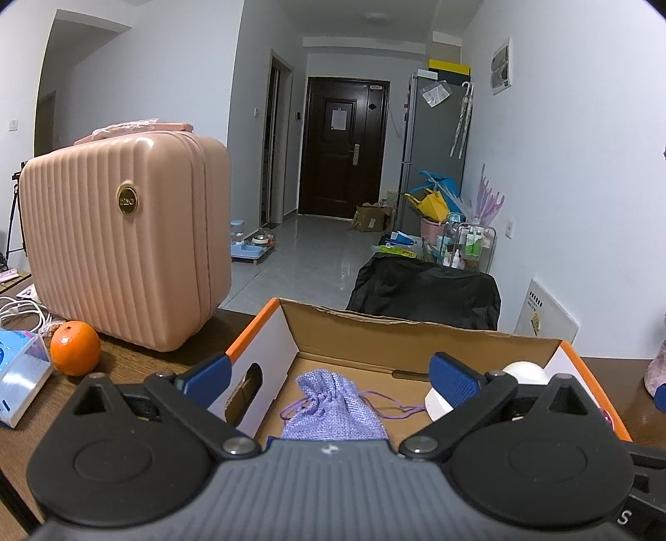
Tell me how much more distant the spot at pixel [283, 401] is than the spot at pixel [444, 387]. Estimated 0.5 ft.
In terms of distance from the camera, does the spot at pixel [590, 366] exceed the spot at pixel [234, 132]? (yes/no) no
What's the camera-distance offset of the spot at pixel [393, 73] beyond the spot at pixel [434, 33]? Roughly 3.8 ft.
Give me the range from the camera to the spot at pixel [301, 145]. The depth is 14.2 ft.
